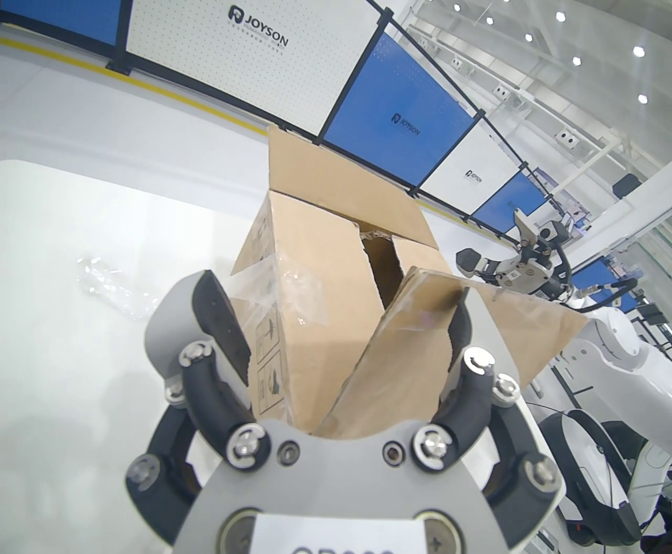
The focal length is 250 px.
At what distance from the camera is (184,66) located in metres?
1.615

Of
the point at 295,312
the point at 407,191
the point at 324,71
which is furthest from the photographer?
the point at 407,191

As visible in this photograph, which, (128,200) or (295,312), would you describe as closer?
(295,312)

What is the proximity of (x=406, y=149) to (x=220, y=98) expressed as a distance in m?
1.850

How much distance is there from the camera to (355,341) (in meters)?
0.211

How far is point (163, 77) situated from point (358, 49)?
4.725 feet

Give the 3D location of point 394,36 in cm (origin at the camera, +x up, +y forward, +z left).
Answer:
(193.2, 190.3, -40.6)

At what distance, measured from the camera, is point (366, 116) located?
2.309m

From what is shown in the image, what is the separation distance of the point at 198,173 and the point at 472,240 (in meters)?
3.778

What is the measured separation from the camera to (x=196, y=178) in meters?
1.315

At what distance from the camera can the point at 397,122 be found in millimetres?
2439

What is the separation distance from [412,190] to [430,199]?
41.7cm

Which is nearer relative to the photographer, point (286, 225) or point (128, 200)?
point (286, 225)

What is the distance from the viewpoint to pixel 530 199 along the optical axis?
4.269 m

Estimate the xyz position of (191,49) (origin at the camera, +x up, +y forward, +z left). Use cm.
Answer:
(152.3, 155.2, 101.4)

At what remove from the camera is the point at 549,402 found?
6.752 feet

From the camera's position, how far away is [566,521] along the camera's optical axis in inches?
47.29

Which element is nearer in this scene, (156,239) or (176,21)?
(156,239)

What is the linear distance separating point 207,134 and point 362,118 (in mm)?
1397

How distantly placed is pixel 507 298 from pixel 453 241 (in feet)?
11.159

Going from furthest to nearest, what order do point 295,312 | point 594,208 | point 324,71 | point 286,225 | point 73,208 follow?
point 594,208
point 324,71
point 73,208
point 286,225
point 295,312

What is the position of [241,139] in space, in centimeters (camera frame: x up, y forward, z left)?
(101.3, 180.4, 74.7)

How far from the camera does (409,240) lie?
396 millimetres
